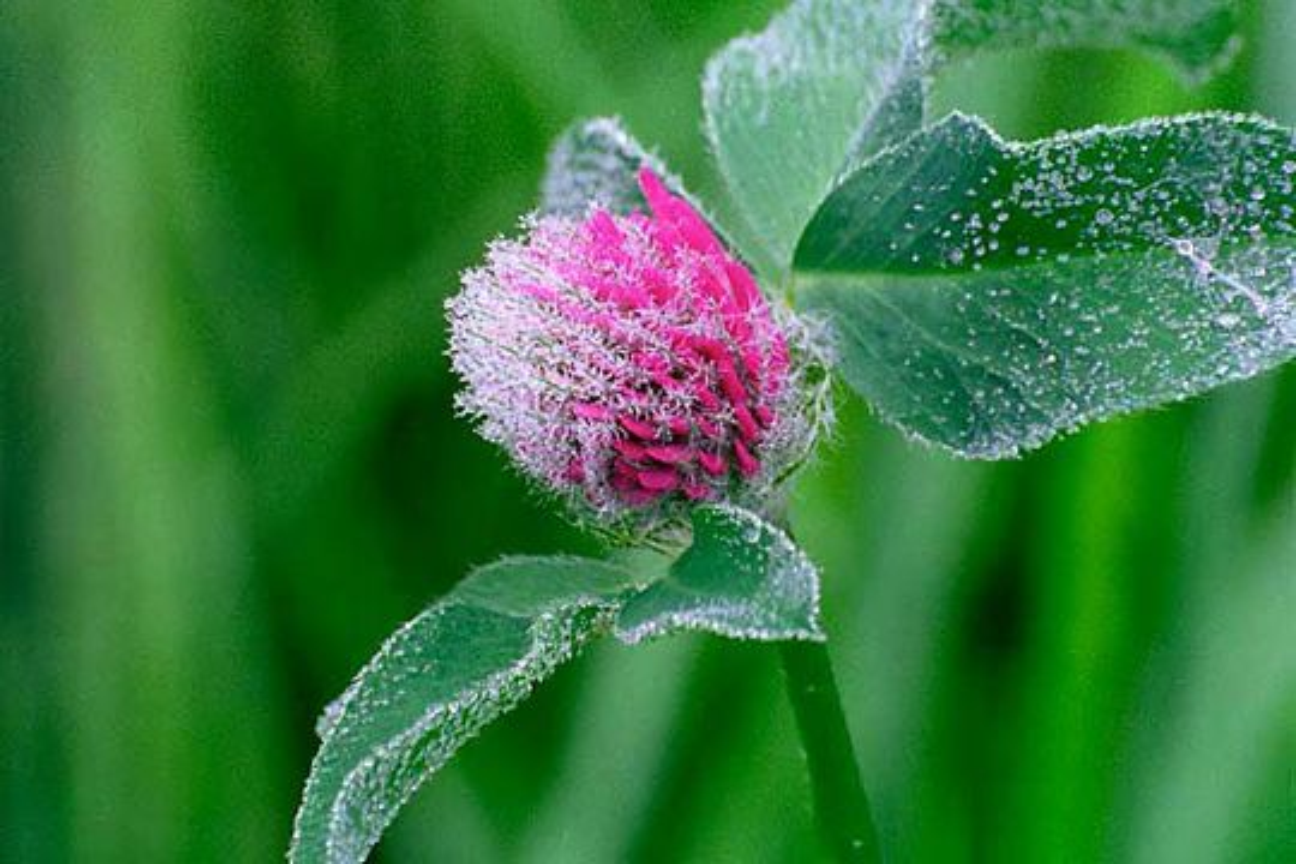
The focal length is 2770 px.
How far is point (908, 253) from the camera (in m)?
0.174
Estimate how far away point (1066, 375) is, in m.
0.165
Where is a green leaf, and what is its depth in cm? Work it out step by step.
Location: (1059, 274)
Edges: (800, 303), (1294, 236)
Apparent size = sqrt((1294 - 800)^2 + (303 - 236)^2) = 499 px
Actual size: about 3.0 cm
Depth = focal length * actual size / apparent size = 2770 * 3.0 / 499 = 16.7 cm
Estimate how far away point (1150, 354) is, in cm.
16.2
